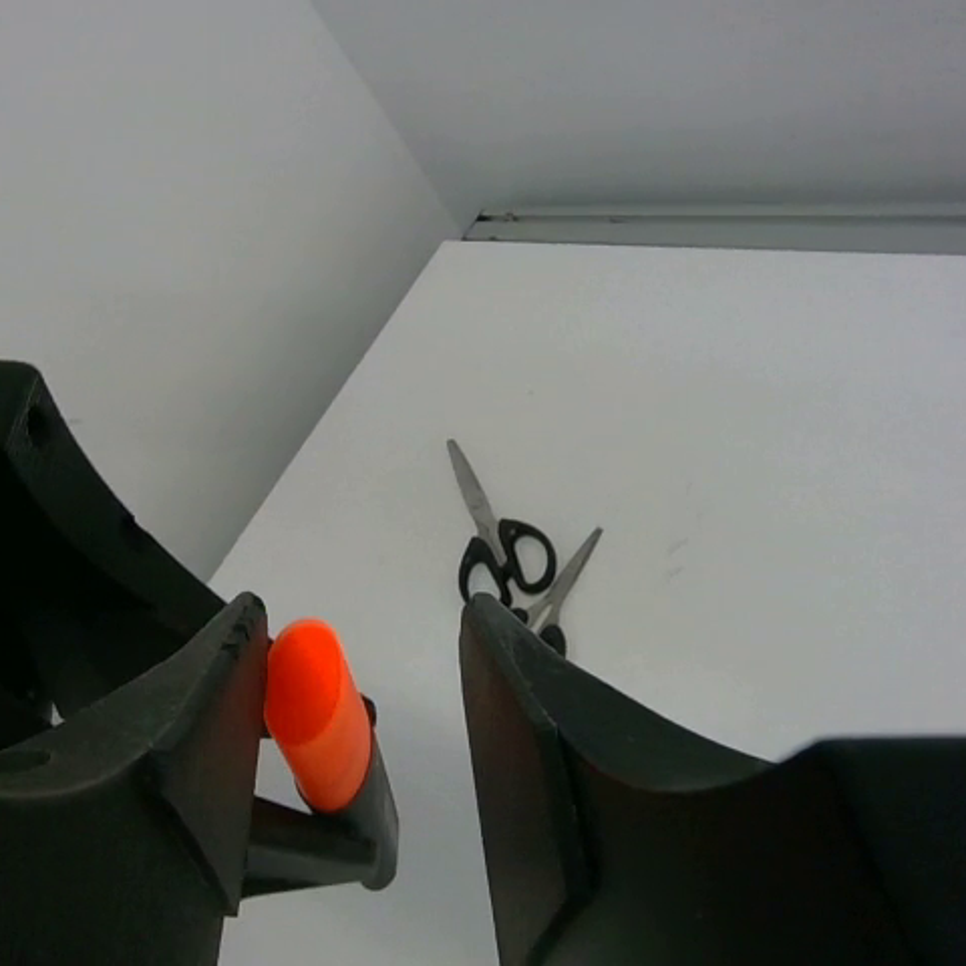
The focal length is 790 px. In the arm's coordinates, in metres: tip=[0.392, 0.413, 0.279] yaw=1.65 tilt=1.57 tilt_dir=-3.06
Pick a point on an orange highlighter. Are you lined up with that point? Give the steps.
Orange highlighter: pixel (316, 709)
Where the gripper would land if lowered straight down: (363, 613)
Offset right in the picture ≈ -0.010 m
Offset up in the picture ≈ -0.016 m
Picture right, in the arm's axes = (cos(yaw), sin(yaw)) = (cos(1.65), sin(1.65)) = (-0.079, 0.997)
Picture up, in the arm's axes = (-sin(yaw), cos(yaw)) = (-0.997, -0.079)
Move = offset right · picture right + offset up · picture up = -0.010 · (-0.079, 0.997) + (-0.016) · (-0.997, -0.079) = (0.017, -0.009) m
New position = tip + move = (0.392, 0.413) + (0.017, -0.009) = (0.409, 0.404) m
Distance to move = √(0.017² + (-0.009)²) = 0.019 m
Lined up (within 0.02 m)? 0.019 < 0.02, so yes
